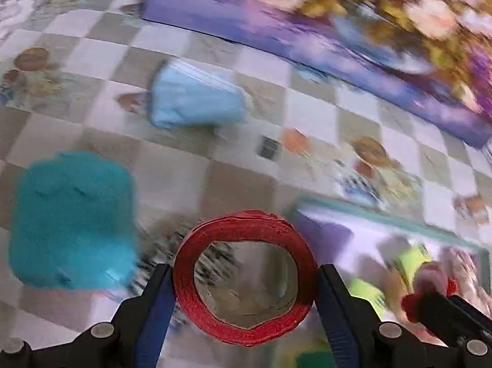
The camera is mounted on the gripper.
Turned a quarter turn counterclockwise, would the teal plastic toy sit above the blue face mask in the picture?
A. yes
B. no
B.

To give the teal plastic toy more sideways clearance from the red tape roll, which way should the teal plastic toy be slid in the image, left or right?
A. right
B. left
B.

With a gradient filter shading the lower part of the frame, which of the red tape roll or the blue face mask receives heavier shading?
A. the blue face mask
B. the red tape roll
B.

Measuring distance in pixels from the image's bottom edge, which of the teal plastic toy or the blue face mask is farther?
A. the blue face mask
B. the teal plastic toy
A.

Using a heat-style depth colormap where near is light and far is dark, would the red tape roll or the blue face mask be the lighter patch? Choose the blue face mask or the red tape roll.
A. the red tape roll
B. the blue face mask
A.

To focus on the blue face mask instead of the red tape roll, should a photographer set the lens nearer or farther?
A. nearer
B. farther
B.

